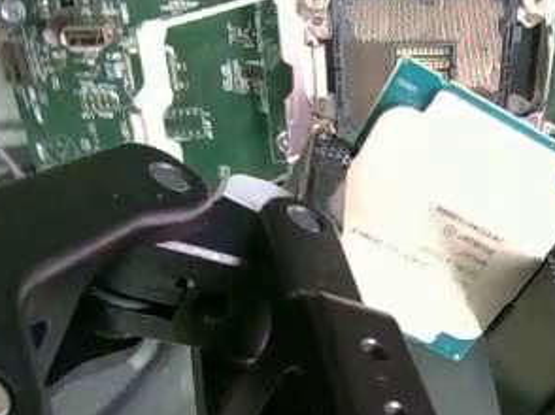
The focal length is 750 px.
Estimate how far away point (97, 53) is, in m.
0.252
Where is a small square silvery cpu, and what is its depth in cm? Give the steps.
Pixel: (461, 195)
Edges: (350, 160), (537, 270)
Apparent span = sqrt((537 - 350)^2 + (270 - 160)^2) = 217 px
True span: about 4.5 cm
Distance = focal length * true span / apparent span = 750 * 4.5 / 217 = 15.6 cm
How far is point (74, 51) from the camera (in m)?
0.251
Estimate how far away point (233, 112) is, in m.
0.263
